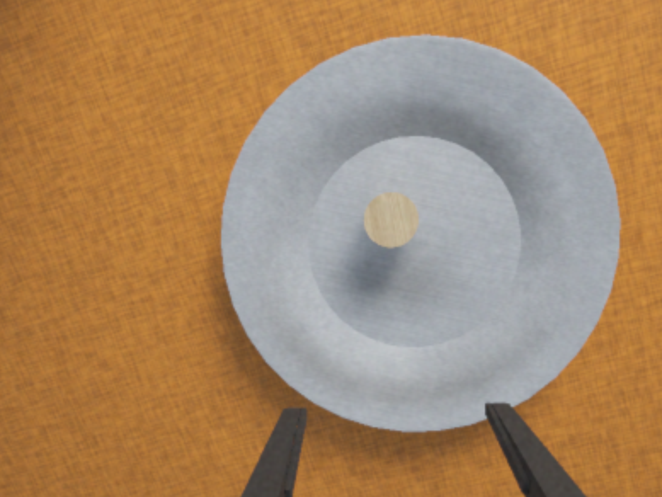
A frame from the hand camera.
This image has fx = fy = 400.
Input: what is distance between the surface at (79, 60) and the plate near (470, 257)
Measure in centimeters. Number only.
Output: 24.7
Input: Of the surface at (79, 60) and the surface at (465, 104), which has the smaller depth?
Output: surface at (465, 104)
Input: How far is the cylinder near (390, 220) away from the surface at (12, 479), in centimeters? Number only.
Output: 30.8
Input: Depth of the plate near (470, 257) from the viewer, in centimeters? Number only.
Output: 22.2
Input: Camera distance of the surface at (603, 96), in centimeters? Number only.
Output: 20.9
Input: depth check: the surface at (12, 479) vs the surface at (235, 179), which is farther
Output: surface at (12, 479)
